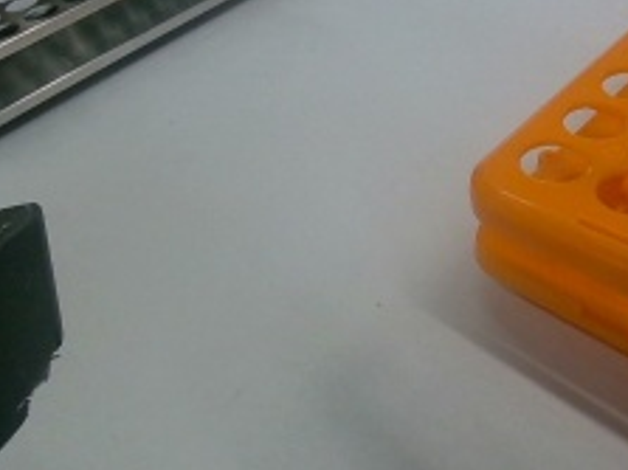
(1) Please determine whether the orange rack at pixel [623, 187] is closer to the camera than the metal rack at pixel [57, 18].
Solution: yep
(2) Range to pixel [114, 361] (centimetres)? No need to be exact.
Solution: 20cm
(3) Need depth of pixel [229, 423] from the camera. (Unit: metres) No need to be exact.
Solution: 0.18m
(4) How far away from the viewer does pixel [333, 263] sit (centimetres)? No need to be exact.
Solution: 22cm
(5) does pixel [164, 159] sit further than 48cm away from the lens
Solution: nope
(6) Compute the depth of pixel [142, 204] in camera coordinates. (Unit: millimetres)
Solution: 261mm
